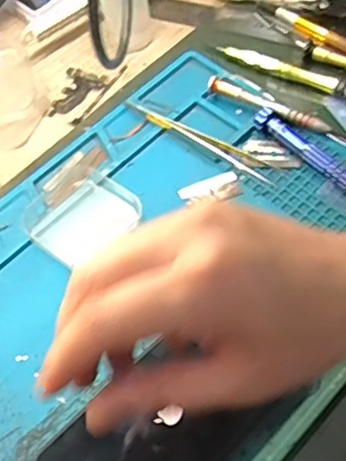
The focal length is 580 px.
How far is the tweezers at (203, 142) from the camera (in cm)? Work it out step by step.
Edge pixels: (127, 102), (269, 178)
Real size parallel to the image plane ≈ 11.3 cm
Apparent size = √((269 − 127)² + (178 − 102)²) = 161 px
Depth = focal length × real size / apparent size = 580 × 11.3 / 161 = 40.7 cm
